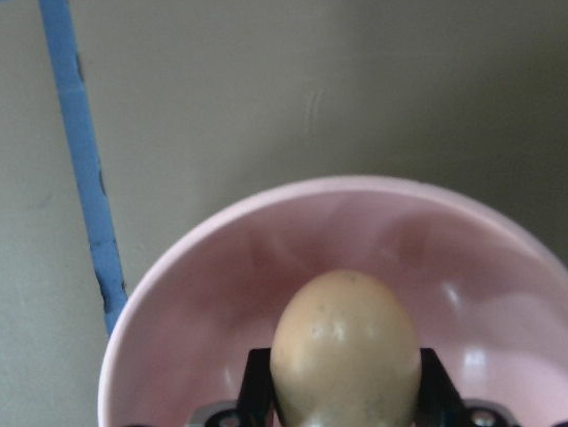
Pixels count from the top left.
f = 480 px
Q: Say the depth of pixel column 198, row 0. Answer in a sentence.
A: It's roughly 15.8 centimetres from the lens.
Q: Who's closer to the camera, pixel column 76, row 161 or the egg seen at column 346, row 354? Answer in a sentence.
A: The egg seen at column 346, row 354 is closer.
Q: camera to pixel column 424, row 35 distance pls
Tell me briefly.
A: Close to 15.5 centimetres.
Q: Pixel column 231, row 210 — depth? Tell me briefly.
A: 11.3 centimetres, roughly.
